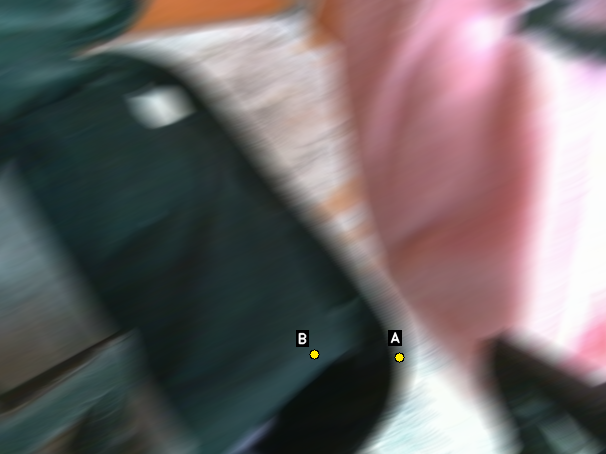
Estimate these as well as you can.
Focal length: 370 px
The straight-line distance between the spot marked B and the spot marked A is 5.6 cm.
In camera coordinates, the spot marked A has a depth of 22.4 cm.
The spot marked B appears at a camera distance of 20.7 cm.
